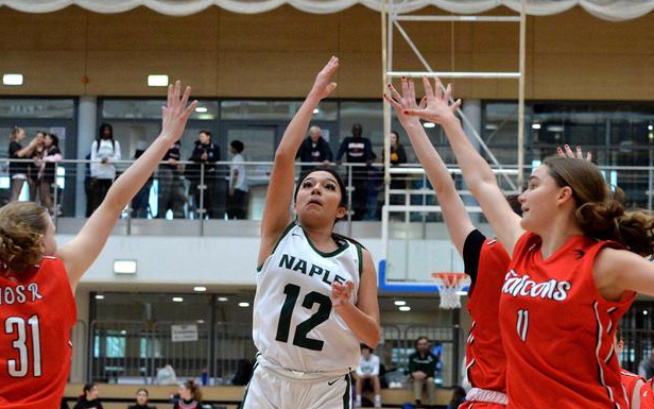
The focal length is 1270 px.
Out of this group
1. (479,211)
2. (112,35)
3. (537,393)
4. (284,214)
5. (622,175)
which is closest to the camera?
(537,393)

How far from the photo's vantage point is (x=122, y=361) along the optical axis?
2350 cm

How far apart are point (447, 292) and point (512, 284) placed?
40.8 ft

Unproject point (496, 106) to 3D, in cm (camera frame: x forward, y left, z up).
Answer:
(2454, -326, 188)

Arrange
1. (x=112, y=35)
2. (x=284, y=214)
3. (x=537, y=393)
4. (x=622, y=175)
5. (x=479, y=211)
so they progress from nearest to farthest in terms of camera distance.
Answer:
(x=537, y=393)
(x=284, y=214)
(x=479, y=211)
(x=622, y=175)
(x=112, y=35)

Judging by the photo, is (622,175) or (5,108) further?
(5,108)

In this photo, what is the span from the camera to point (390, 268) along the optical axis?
17.5 metres

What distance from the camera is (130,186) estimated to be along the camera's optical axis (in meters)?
4.88

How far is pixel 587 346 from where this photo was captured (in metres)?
4.33

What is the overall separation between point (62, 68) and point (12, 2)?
4.06m

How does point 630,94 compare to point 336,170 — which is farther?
point 630,94

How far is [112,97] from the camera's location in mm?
25012

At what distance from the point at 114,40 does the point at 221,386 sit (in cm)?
722

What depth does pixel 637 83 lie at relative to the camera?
79.9ft

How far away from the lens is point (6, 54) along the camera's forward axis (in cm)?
2505

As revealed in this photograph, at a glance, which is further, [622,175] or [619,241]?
[622,175]

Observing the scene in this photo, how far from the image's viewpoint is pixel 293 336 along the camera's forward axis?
5.82 meters

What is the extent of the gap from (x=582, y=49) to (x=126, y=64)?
8858mm

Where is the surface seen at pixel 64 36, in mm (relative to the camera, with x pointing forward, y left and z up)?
(25047, 5198, 3318)

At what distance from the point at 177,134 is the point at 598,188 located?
179 centimetres

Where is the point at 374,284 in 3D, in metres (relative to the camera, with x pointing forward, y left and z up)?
(5.99, -0.22, -0.37)

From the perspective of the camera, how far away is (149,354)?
23.6 meters

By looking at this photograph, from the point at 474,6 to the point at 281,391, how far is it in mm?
13998
